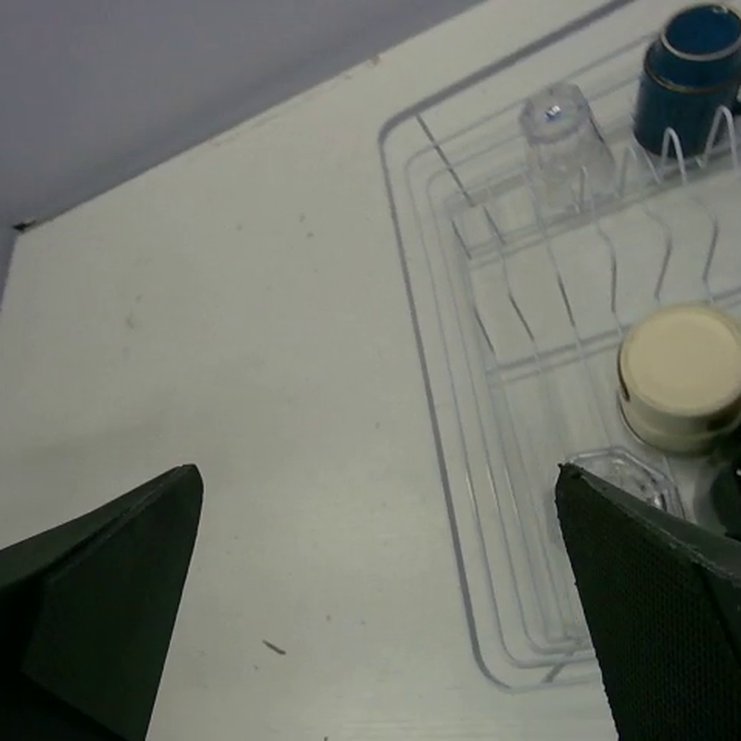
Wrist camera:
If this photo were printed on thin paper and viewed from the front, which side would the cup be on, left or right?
Right
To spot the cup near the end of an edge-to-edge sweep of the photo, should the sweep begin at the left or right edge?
Left
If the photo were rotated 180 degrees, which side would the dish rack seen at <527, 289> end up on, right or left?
Left
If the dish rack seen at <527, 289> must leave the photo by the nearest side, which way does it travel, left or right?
Right
